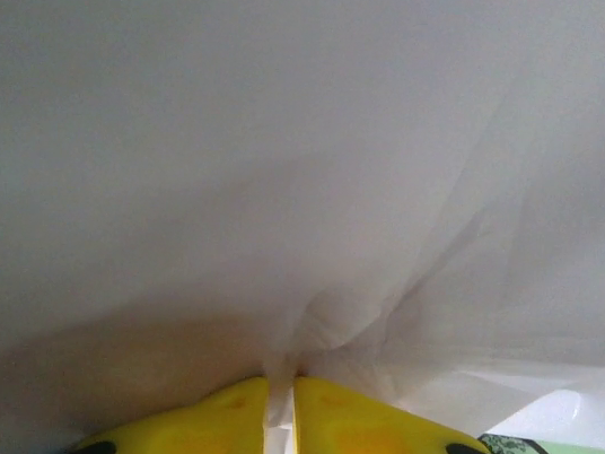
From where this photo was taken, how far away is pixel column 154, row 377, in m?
0.068 metres
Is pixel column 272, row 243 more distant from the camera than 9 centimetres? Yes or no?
no
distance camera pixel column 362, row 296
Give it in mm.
97 millimetres
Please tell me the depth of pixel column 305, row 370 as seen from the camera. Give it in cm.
9.5 centimetres
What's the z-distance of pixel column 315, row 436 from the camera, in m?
0.067 metres
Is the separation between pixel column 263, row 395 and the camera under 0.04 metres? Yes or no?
no
